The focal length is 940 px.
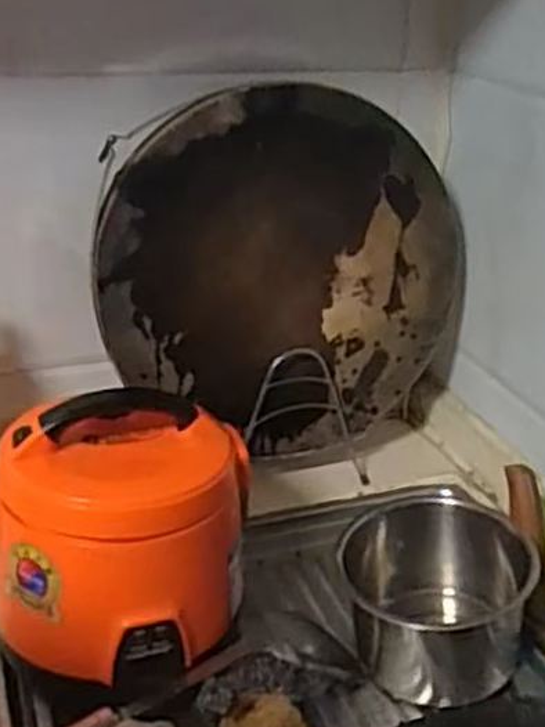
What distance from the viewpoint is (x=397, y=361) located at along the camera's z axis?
983 millimetres

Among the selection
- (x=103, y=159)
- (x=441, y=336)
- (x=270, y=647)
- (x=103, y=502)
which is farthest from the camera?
(x=441, y=336)

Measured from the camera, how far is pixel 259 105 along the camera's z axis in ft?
2.796

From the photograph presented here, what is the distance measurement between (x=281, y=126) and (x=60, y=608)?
1.501ft

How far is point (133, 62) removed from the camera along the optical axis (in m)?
0.860

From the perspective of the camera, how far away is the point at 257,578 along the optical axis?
874mm

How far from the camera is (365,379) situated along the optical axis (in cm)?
97.3

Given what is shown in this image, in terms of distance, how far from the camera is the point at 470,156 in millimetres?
972

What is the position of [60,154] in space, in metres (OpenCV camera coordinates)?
(-0.213, -0.210, 0.933)

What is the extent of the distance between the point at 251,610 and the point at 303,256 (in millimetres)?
333

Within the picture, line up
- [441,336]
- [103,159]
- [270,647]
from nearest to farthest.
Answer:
1. [270,647]
2. [103,159]
3. [441,336]

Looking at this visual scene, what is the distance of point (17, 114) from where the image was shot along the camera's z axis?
2.915 ft

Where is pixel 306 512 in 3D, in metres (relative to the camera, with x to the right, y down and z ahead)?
(0.034, 0.146, 0.952)

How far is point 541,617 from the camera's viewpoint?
0.789 metres

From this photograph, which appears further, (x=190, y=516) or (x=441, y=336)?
(x=441, y=336)

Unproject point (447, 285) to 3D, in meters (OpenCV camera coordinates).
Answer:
(0.182, -0.081, 0.977)

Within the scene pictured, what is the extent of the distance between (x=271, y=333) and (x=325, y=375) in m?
0.074

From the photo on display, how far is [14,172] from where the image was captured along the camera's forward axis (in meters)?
0.952

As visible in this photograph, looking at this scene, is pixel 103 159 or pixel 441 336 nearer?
pixel 103 159

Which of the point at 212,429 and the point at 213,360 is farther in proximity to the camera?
the point at 213,360

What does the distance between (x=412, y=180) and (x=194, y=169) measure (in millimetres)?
227

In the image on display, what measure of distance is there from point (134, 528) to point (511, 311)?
55.1 cm

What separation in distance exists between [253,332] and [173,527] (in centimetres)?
28.8
